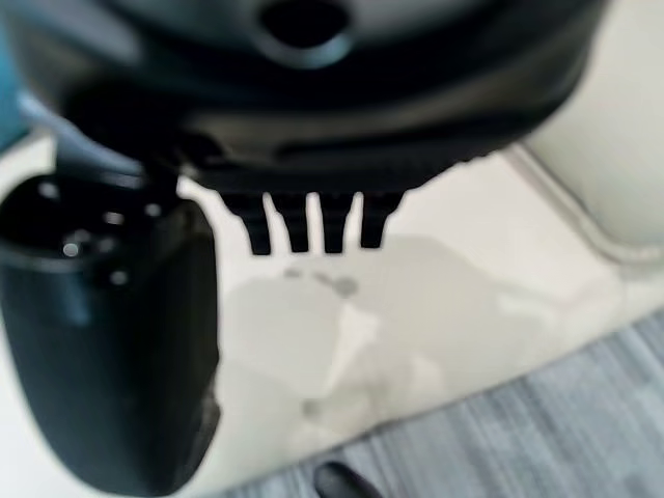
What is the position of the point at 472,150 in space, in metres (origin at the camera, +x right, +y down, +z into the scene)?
(0.028, -0.022, 0.062)

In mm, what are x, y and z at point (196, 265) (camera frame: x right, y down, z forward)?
(-37, 1, 86)

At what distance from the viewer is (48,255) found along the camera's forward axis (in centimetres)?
6.4

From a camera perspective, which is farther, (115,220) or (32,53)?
(115,220)

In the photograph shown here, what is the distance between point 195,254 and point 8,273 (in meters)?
0.037

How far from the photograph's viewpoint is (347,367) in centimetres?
20.2

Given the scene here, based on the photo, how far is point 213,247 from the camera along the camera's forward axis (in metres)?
0.092

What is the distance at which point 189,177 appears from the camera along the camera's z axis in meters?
0.069

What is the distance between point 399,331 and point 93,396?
0.164 m

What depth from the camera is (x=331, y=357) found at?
20.4 centimetres

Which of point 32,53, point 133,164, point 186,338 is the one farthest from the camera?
point 186,338

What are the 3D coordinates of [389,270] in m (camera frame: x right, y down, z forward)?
(0.041, 0.007, 0.217)

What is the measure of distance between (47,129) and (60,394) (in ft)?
0.209

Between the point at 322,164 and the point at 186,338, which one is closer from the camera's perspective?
the point at 322,164

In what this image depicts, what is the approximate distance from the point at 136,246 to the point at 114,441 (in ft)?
0.199

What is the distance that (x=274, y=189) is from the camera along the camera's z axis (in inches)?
2.98

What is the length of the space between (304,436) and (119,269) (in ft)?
0.597

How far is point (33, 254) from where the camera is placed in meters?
0.064

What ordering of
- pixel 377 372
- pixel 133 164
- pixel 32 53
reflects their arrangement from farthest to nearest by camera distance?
pixel 377 372 → pixel 133 164 → pixel 32 53

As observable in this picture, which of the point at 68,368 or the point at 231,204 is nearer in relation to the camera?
the point at 68,368

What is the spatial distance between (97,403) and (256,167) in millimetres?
74

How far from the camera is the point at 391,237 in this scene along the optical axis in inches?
8.91

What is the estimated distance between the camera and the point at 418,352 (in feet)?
0.661
